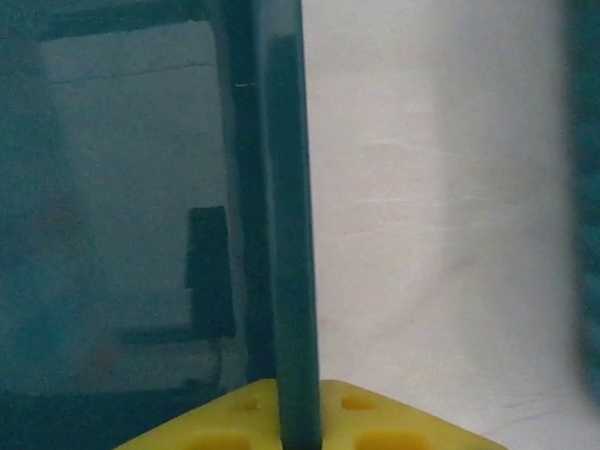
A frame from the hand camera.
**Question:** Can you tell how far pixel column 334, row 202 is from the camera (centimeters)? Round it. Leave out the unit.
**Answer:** 15

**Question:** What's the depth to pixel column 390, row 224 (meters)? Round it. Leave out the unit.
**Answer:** 0.15

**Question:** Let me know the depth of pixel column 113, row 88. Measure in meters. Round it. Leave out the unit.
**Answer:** 0.13

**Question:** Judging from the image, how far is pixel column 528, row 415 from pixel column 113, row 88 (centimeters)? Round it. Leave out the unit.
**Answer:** 17

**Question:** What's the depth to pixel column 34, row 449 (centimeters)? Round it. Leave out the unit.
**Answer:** 14

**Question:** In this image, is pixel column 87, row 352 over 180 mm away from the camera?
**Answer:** No.

